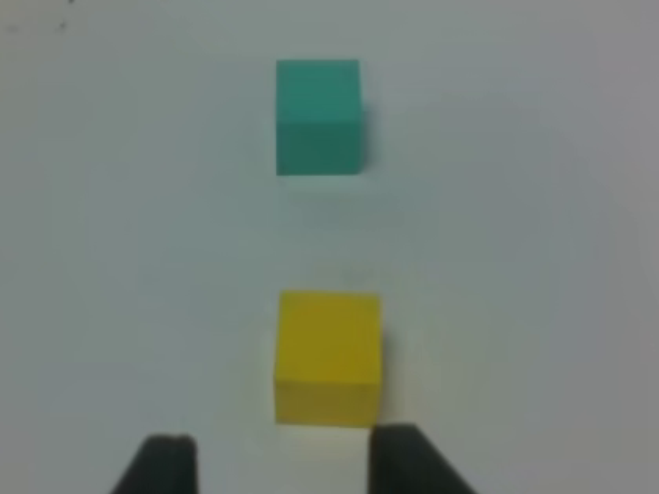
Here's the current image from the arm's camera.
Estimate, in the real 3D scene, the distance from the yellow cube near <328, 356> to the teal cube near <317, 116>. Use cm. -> It's about 11.9 cm.
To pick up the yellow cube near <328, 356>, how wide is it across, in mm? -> My estimate is 38 mm.
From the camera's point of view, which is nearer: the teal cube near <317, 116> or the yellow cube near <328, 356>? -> Pretty sure it's the yellow cube.
